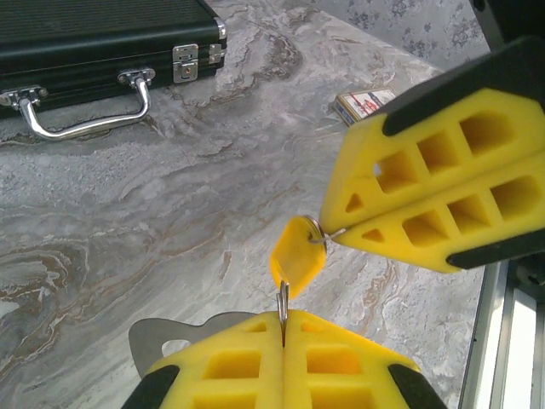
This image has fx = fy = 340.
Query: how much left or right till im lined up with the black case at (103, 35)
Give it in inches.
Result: 6.1 inches left.
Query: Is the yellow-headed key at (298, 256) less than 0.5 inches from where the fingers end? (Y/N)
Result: N.
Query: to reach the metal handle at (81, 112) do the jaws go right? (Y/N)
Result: N.
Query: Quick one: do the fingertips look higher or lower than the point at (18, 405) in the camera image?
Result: In the camera image, the fingertips appear higher than the point at (18, 405).
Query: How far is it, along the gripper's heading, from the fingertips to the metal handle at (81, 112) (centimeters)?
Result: Around 25.2 centimeters forward.
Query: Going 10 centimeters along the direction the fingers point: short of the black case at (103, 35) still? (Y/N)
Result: Y.
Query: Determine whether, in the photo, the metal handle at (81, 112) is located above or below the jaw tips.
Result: In the photo, the metal handle at (81, 112) is above the jaw tips.
